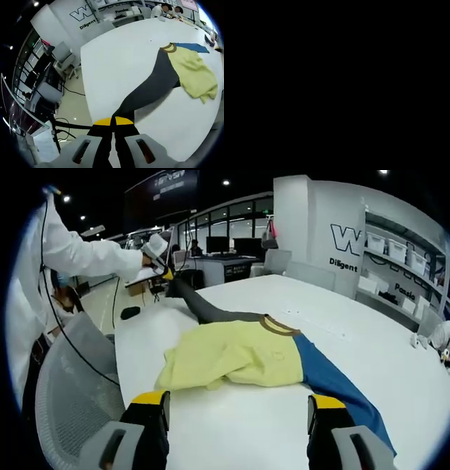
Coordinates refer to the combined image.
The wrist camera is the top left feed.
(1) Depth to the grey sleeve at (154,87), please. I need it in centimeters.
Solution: about 19.2 centimeters
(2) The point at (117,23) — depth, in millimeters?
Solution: about 1791 millimeters
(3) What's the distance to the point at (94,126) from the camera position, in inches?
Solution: about 3.2 inches
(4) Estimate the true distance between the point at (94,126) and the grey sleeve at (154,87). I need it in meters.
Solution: about 0.184 meters
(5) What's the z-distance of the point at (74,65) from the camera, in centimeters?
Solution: about 177.8 centimeters
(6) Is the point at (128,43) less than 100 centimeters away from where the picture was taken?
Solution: yes
